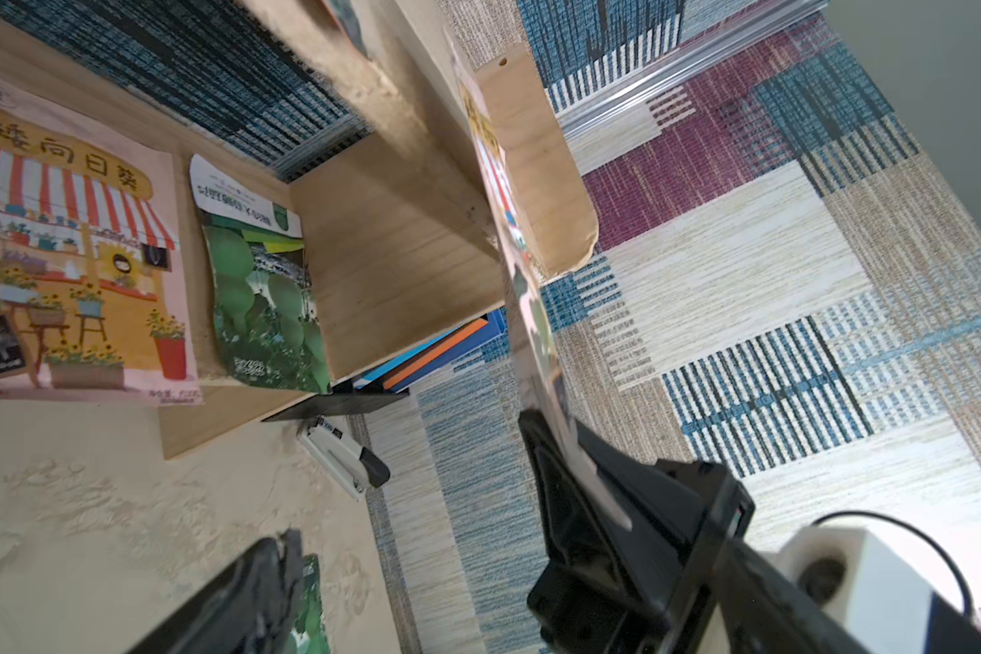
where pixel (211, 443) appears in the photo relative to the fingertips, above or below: Above.
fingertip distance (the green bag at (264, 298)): 12.6 in.
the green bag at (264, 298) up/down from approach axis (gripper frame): 2.3 in down.
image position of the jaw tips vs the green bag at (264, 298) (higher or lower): Lower.
